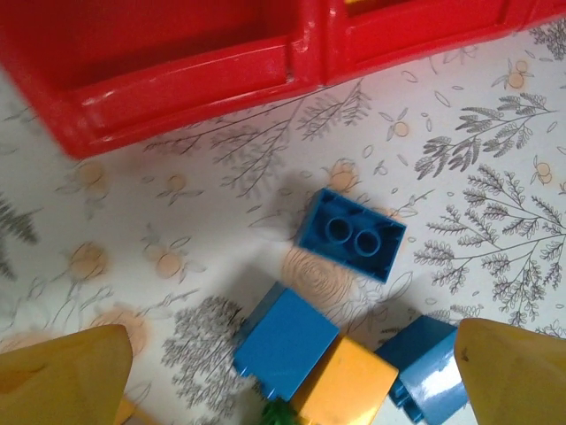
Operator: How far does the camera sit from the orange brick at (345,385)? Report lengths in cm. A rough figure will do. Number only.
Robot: 15
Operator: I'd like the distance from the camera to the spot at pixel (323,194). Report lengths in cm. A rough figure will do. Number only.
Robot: 17
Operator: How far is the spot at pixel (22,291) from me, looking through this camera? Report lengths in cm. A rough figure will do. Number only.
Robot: 16
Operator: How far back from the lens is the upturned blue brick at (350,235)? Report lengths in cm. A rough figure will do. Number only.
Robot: 17
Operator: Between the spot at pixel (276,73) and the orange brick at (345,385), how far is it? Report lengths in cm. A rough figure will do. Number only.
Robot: 14
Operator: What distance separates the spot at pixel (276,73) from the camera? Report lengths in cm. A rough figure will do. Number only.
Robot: 16
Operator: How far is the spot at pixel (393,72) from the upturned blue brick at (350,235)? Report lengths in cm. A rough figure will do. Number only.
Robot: 11
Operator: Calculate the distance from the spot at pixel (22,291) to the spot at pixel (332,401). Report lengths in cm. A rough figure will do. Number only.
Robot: 15
